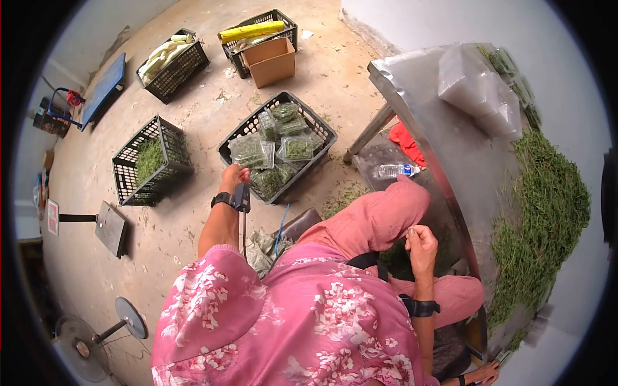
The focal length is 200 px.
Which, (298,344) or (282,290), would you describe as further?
(282,290)

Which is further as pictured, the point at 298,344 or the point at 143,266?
the point at 143,266

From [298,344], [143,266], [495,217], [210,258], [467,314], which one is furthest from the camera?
[143,266]

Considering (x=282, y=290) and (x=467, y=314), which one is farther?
(x=467, y=314)

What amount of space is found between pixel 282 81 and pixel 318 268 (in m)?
1.19

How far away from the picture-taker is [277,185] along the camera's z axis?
919 millimetres

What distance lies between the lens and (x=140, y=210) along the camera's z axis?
1025 millimetres

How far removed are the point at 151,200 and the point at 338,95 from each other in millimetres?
1431

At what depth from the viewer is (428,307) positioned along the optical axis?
0.32m

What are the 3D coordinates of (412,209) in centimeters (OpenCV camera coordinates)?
(24.4, 2.6, 46.1)

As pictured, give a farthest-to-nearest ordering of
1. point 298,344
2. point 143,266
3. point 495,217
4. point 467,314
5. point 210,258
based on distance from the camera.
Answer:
1. point 143,266
2. point 495,217
3. point 467,314
4. point 210,258
5. point 298,344

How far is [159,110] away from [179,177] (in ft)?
2.04

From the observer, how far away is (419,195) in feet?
1.56

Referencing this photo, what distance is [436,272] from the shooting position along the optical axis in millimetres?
1018

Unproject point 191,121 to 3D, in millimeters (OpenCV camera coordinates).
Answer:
(-835, -518, 1055)

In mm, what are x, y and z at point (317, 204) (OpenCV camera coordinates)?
(6, 32, 1115)

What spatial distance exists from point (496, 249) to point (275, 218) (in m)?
1.02

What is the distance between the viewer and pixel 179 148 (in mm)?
970

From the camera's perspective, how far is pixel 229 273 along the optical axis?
212 mm

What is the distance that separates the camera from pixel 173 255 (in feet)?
3.44

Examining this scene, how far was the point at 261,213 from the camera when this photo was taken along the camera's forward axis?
1073 mm

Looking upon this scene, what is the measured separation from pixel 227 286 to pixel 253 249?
1.474ft

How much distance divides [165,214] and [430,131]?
1469 millimetres
